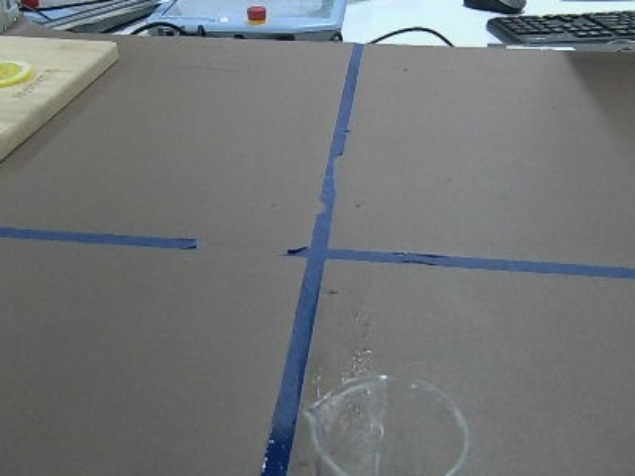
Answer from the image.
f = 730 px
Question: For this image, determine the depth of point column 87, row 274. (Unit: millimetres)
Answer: 404 millimeters

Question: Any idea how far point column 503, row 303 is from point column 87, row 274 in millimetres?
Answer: 228 millimeters

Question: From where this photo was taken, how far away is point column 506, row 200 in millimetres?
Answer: 482 millimeters

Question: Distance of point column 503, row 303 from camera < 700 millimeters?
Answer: yes

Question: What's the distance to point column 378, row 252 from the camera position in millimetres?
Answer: 427 millimeters

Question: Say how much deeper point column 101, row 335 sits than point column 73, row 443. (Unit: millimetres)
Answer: 58 millimeters

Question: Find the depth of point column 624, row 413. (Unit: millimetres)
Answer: 322 millimeters

